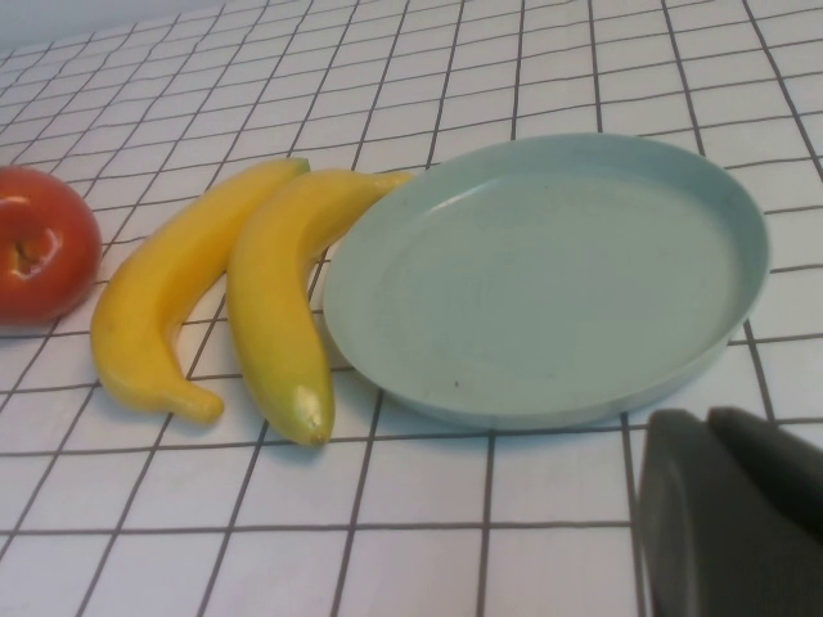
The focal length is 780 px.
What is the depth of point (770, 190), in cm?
34.6
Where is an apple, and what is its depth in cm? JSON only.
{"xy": [46, 257], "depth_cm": 38.5}
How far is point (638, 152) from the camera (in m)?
0.359
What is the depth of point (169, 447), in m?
0.312
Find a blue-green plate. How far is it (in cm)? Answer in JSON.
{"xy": [554, 271], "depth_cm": 33.1}
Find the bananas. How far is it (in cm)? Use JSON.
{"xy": [180, 291], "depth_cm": 36.4}
